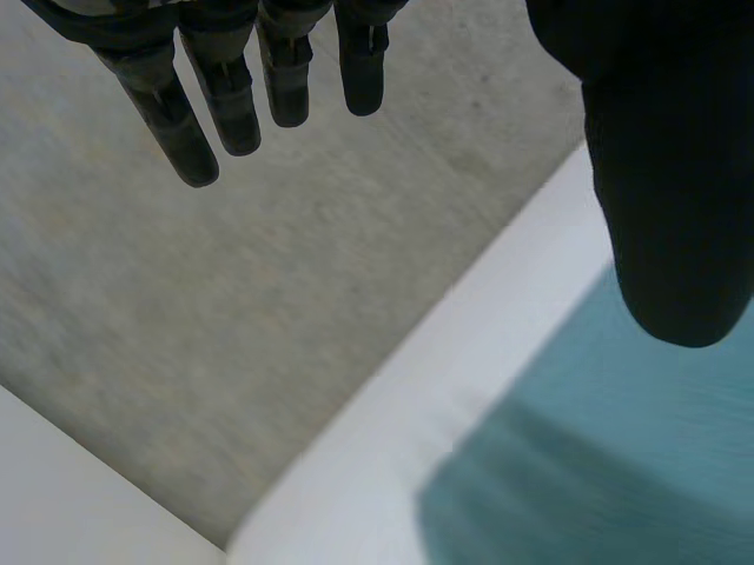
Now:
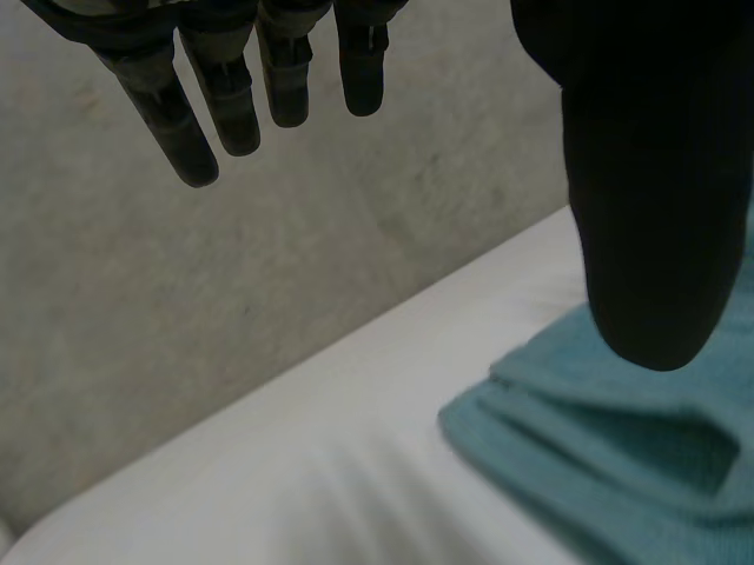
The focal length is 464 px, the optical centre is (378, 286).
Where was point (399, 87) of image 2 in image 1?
[428, 18]
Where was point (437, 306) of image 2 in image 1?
[540, 224]
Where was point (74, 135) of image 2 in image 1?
[149, 175]
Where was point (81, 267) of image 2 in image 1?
[195, 295]
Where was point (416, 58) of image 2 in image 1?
out of view
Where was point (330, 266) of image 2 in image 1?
[417, 221]
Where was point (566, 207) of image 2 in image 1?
hidden
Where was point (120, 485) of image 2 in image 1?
[296, 480]
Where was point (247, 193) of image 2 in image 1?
[317, 176]
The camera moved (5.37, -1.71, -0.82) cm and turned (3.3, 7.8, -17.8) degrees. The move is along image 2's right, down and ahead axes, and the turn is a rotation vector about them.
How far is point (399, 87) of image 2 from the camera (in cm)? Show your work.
Same point in image 1: (428, 18)
Lens distortion: small
Corrected for the turn = (428, 18) rotated by (-3.3, -7.8, 17.8) degrees = (437, 73)
Shift in x = 437 - 399 = 38 px
Pixels from centre = 437 - 378 = 59 px
Depth = (focal length · move right - pixels from centre · move ahead) / shift = (464 · 5.37 - 59 · (-0.82)) / 38 = (2491.68 - (-48.38)) / 38 = 2540.06 / 38 = 66.8 cm
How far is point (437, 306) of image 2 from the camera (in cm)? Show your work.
Same point in image 1: (540, 224)
Lens distortion: small
Corrected for the turn = (540, 224) rotated by (-3.3, -7.8, 17.8) degrees = (479, 293)
Shift in x = 479 - 437 = 42 px
Pixels from centre = 479 - 378 = 101 px
Depth = (focal length · move right - pixels from centre · move ahead) / shift = (464 · 5.37 - 101 · (-0.82)) / 42 = (2491.68 - (-82.82)) / 42 = 2574.5 / 42 = 61.3 cm
